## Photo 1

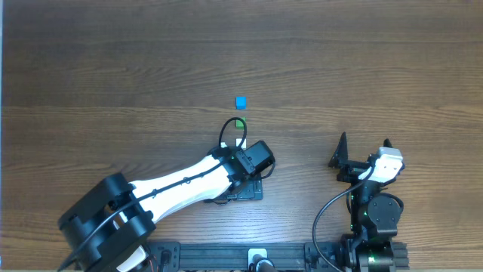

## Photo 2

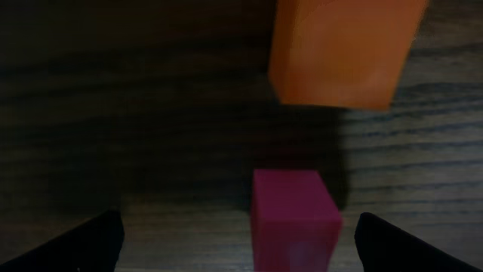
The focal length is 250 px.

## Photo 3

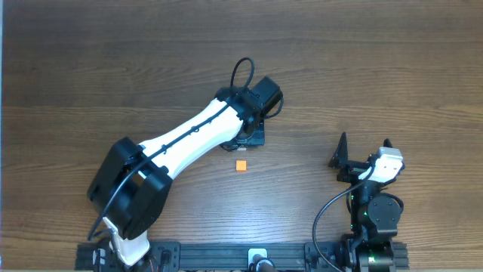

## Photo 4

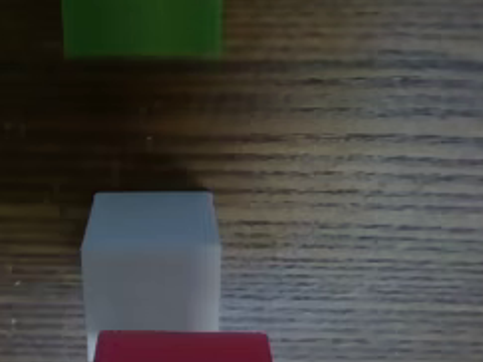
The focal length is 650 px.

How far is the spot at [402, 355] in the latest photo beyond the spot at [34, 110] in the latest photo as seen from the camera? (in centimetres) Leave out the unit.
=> 3.2
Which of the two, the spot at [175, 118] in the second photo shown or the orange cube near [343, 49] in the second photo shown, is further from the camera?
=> spot at [175, 118] in the second photo shown
